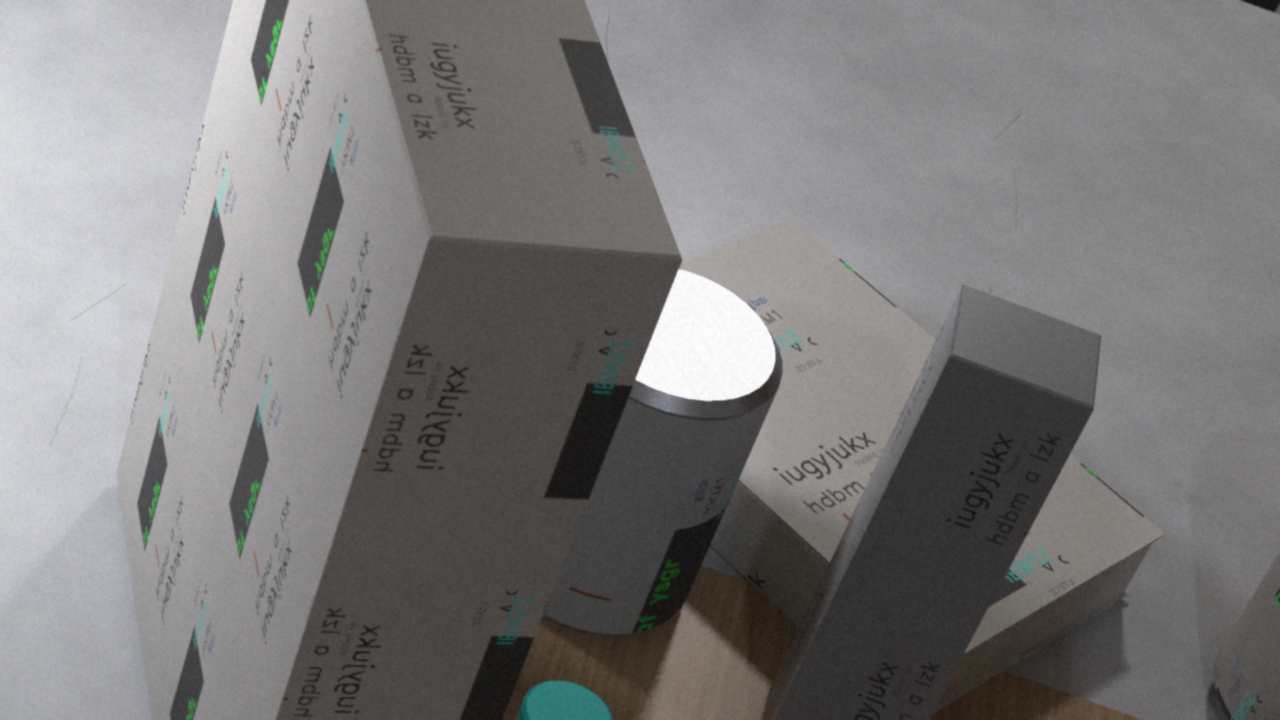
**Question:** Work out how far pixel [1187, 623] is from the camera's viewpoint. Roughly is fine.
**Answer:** 107 centimeters.

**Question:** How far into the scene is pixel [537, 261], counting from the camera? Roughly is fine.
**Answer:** 65 centimeters.

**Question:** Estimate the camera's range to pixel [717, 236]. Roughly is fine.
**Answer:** 117 centimeters.

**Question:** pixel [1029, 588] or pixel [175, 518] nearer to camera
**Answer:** Pixel [175, 518].

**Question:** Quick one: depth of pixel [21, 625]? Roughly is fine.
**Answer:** 90 centimeters.

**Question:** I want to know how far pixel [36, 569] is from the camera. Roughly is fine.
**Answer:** 92 centimeters.

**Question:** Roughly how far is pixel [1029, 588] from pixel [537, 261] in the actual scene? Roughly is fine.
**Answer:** 40 centimeters.

